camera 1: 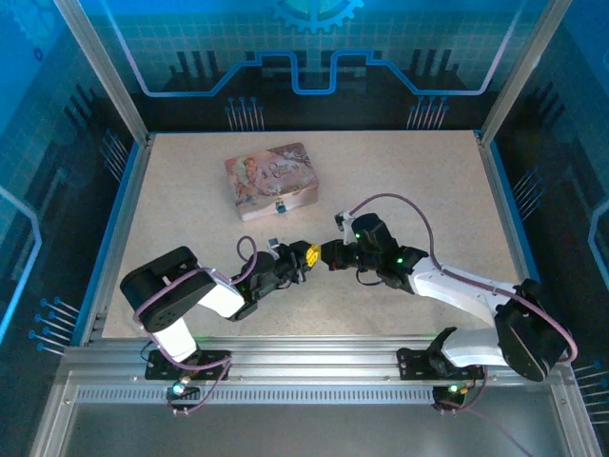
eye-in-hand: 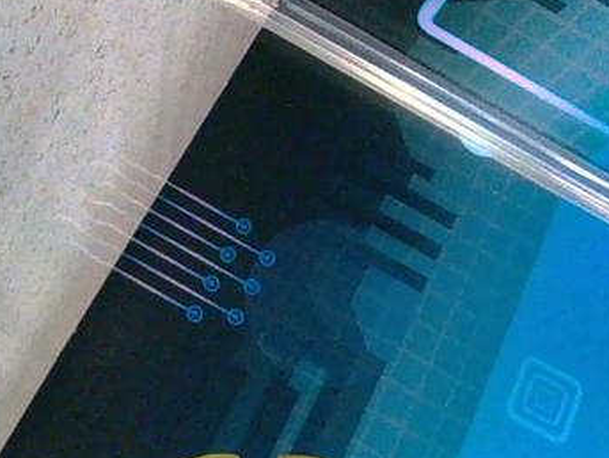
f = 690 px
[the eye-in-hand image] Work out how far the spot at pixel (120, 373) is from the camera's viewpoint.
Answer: Somewhere near 0.679 meters.
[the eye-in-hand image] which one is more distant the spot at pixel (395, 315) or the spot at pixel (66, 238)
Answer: Looks like the spot at pixel (395, 315).
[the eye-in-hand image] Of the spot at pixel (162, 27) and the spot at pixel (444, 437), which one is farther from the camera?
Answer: The spot at pixel (444, 437), by depth.
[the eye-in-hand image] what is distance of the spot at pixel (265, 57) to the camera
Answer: The camera is 0.823 meters from the spot at pixel (265, 57).
